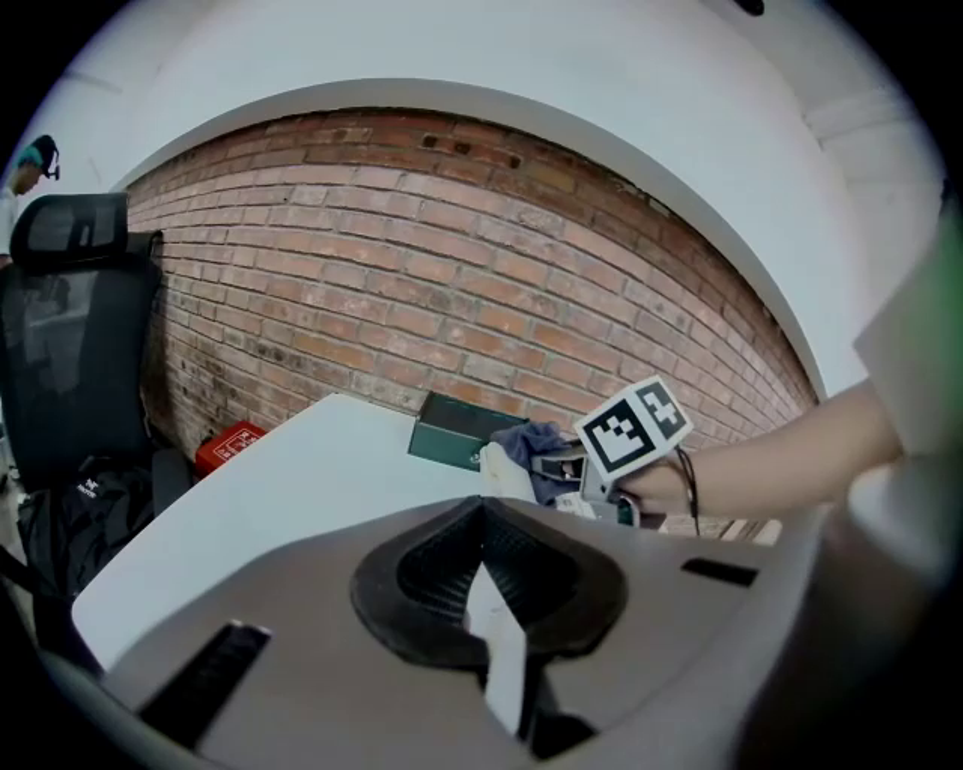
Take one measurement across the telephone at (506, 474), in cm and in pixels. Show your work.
Actual size: about 6.3 cm
Opposite edges: (484, 480), (526, 469)
Size in pixels = sqrt((526 - 484)^2 + (480 - 469)^2) = 43 px
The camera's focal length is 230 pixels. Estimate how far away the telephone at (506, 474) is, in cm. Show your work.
Distance = focal length * actual size / size in pixels = 230 * 6.3 / 43 = 33.7 cm
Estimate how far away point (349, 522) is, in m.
0.235
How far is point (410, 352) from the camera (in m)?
0.493
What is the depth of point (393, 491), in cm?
31.2
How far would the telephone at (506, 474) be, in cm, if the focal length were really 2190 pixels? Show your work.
Distance = focal length * actual size / size in pixels = 2190 * 6.3 / 43 = 320.9 cm
